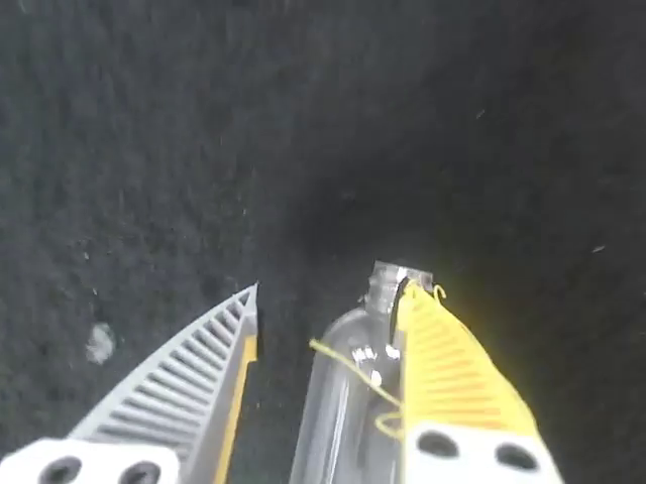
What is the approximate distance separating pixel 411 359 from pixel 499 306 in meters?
0.071

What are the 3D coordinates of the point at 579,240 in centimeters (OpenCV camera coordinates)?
(8.7, 0.2, 15.0)

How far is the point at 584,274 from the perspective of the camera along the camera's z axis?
153 mm

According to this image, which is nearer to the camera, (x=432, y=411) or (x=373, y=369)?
(x=432, y=411)

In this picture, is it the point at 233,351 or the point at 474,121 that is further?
the point at 474,121

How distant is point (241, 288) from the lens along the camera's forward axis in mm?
148

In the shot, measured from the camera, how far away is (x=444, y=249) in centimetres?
14.8

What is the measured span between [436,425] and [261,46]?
0.108 metres

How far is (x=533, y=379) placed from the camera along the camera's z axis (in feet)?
0.532

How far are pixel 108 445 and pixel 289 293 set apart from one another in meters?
0.082

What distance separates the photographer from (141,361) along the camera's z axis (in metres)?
0.154

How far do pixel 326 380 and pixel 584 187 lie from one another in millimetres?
101

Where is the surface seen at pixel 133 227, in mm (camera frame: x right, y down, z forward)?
(-55, -2, 142)

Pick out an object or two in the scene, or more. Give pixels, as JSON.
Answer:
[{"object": "clear uncapped plastic bottle", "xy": [348, 394]}]

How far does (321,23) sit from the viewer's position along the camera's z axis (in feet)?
0.430

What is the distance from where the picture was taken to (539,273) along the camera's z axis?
0.152 meters

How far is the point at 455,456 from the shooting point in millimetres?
71
